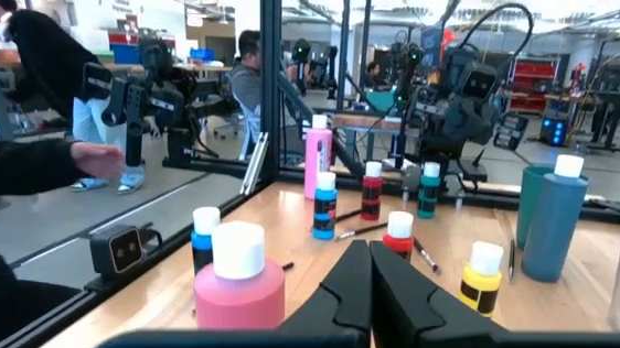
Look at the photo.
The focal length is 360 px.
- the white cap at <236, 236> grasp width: 0.026 metres.
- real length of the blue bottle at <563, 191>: 0.164 metres.
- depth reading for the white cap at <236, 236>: 0.188 metres.
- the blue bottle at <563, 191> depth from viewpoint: 0.426 metres.
